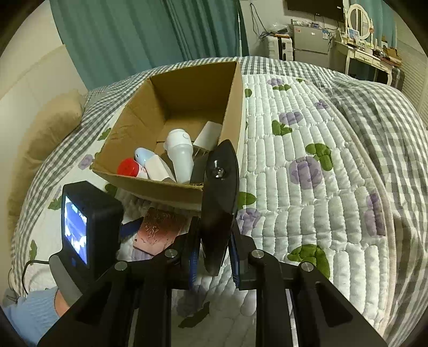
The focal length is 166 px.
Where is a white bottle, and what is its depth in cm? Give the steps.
Position in the image: (180, 151)
Opposite edges: (170, 159), (193, 152)
Apparent size = √((193 − 170)² + (159 − 152)²) = 24 px
Real size ≈ 3.7 cm
Distance = focal length × real size / apparent size = 166 × 3.7 / 24 = 25.6 cm
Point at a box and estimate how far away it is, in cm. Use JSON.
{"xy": [171, 123], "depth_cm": 33.9}
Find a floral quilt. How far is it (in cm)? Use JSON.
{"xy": [308, 187], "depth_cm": 16.5}
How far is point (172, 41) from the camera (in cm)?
153.1
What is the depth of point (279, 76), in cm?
35.0
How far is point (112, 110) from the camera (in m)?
0.397
